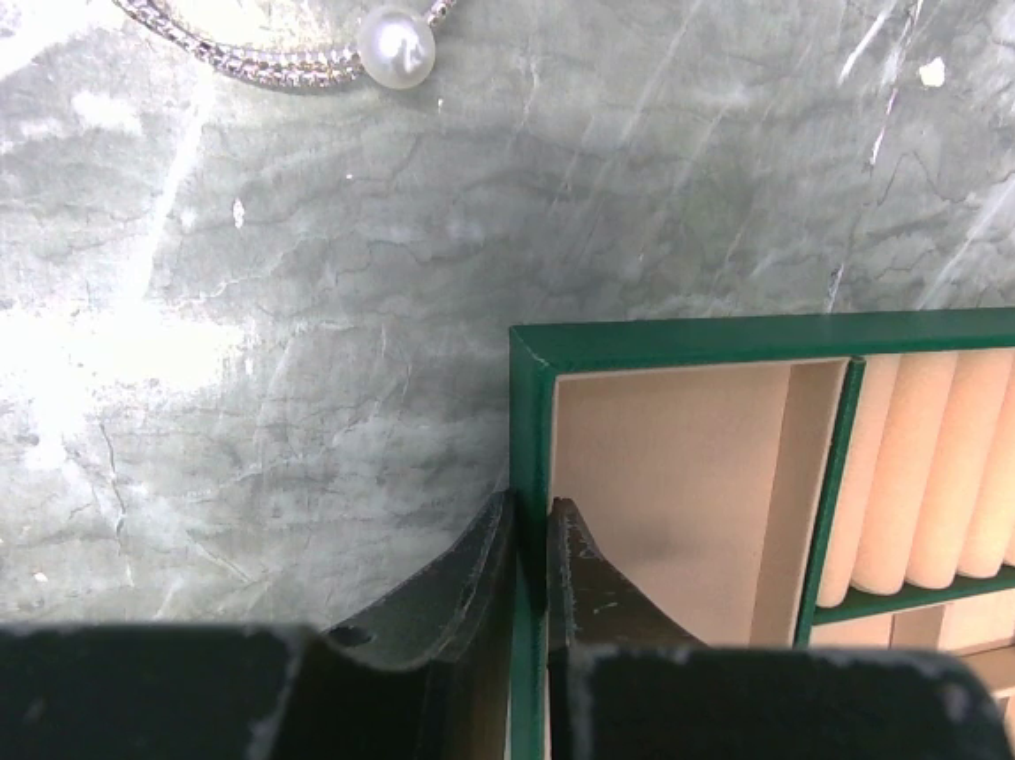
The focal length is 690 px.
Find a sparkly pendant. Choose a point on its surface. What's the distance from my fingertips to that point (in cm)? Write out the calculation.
Where the fingertips would meet: at (535, 511), depth ≈ 14.9 cm
Sparkly pendant: at (395, 36), depth ≈ 10.9 cm
Forward = object depth − fingertip depth = 10.9 − 14.9 = -4.0 cm
Right of the fingertips ≈ -2.1 cm
Down from the fingertips ≈ -8.0 cm
Straight-line distance = √(forward² + right² + down²) = √((-4.0)² + (-2.1)² + (-8.0)²) = 9.2 cm
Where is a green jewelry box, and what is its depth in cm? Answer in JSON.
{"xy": [709, 442], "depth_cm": 15.7}
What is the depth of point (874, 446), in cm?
15.6
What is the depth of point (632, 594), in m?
0.091
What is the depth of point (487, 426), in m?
0.147
